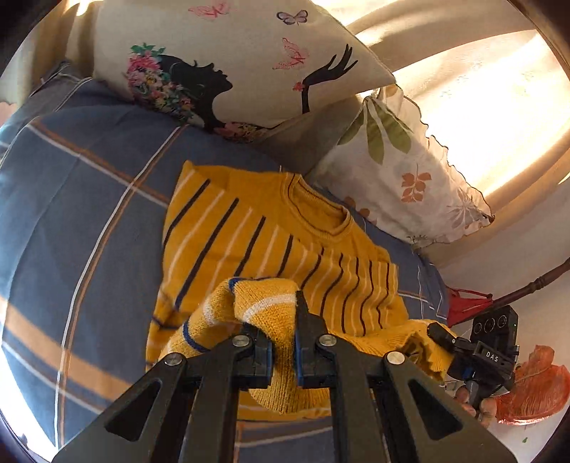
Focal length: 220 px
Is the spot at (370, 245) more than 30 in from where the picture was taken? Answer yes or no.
No
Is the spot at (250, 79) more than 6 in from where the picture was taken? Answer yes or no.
Yes
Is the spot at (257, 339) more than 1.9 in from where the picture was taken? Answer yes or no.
Yes
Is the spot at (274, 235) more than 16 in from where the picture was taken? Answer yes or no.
No
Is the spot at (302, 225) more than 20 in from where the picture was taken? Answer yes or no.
No
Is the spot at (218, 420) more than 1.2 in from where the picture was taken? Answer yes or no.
Yes
